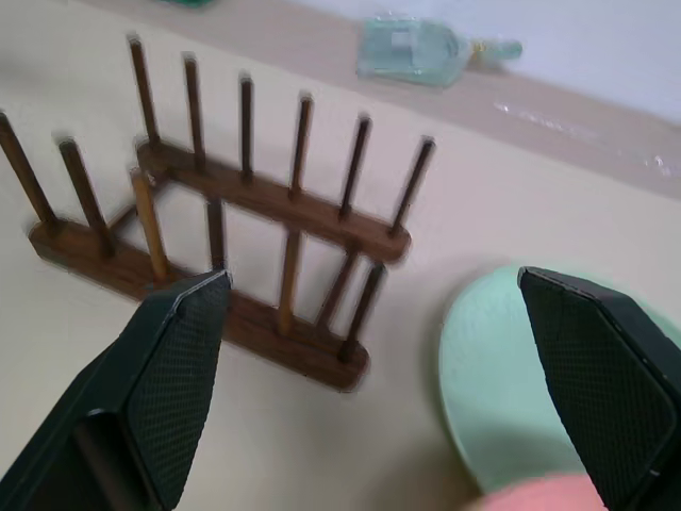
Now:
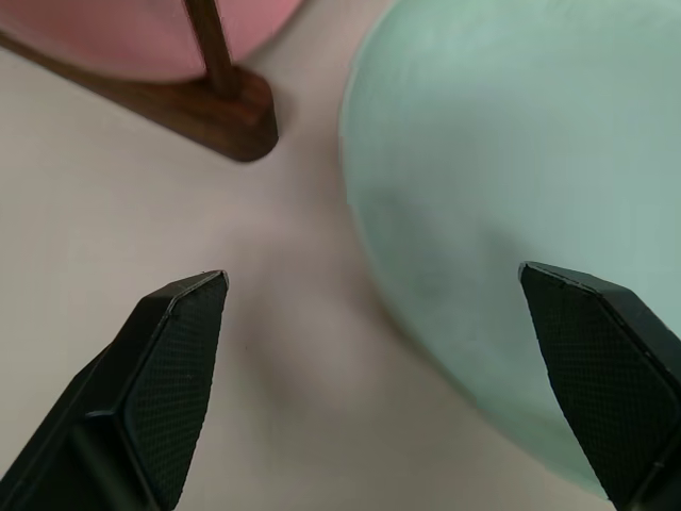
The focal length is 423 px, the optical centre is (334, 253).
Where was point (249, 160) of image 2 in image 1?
[339, 388]
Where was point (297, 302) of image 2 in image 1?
[383, 484]
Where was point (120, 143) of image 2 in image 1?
[256, 377]
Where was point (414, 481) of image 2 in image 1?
out of view
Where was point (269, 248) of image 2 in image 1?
[361, 448]
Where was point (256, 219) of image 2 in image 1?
[350, 428]
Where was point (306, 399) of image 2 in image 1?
out of view
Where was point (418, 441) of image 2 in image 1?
out of view
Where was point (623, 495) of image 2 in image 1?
on the gripper
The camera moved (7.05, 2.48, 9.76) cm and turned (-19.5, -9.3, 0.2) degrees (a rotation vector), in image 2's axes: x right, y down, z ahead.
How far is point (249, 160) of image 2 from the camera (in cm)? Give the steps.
Match in image 1: (339, 388)
Lens distortion: small
Corrected for the turn = (339, 388) rotated by (19.5, 9.3, -0.2) degrees = (407, 240)
Shift in x = 407 - 249 = 158 px
Pixels from centre = 407 - 334 = 73 px
Depth = (focal length * move right - pixels from centre * move ahead) / shift = (423 * 7.05 - 73 * 9.76) / 158 = (2982.15 - 712.48) / 158 = 2269.67 / 158 = 14.4 cm
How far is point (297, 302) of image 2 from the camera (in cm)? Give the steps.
Match in image 1: (383, 484)
Lens distortion: small
Corrected for the turn = (383, 484) rotated by (19.5, 9.3, -0.2) degrees = (446, 325)
Shift in x = 446 - 297 = 149 px
Pixels from centre = 446 - 334 = 112 px
Depth = (focal length * move right - pixels from centre * move ahead) / shift = (423 * 7.05 - 112 * 9.76) / 149 = (2982.15 - 1093.12) / 149 = 1889.03 / 149 = 12.7 cm
